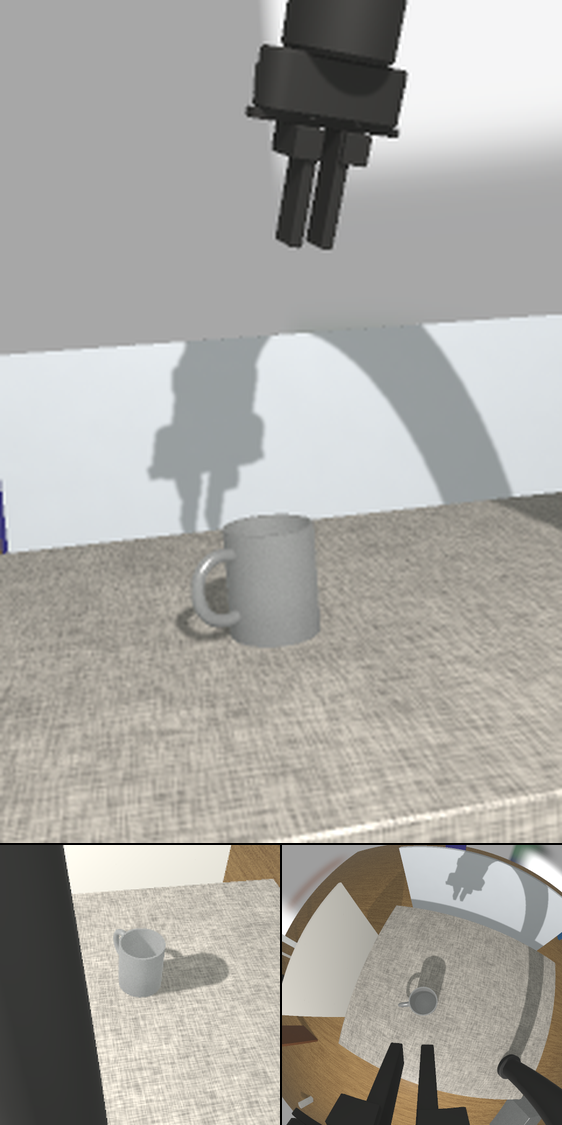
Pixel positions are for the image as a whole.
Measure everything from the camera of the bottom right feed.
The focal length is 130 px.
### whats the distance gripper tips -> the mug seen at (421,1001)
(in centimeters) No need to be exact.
About 29cm.

